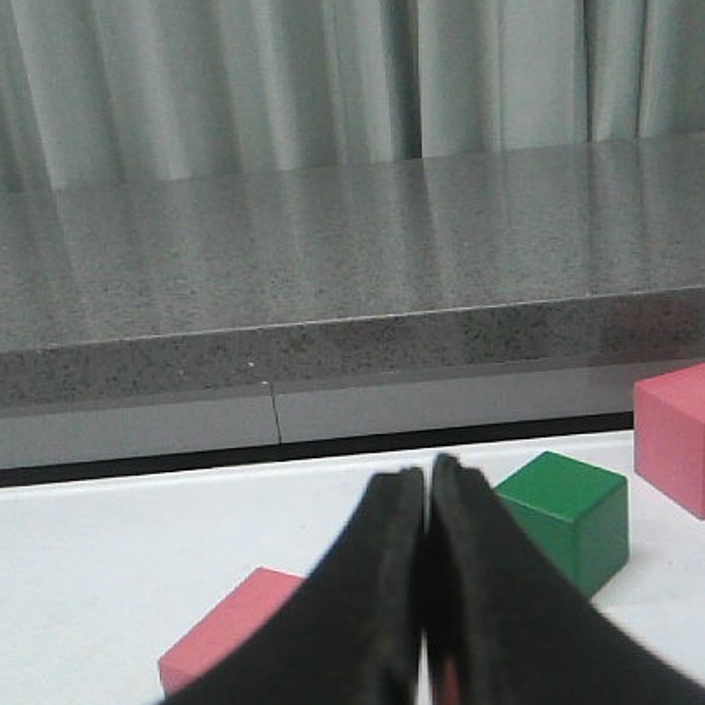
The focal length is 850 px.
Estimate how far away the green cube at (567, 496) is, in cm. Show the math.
Physical span ~ 6.6 cm
Edges: (533, 459), (625, 560)
Span in the image = sqrt((625 - 533)**2 + (560 - 459)**2) = 137 px
Distance = focal length * physical span / span in the image = 850 * 6.6 / 137 = 40.9 cm
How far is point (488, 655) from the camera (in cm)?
6.9
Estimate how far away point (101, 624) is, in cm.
42.7
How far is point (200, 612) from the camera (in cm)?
42.7
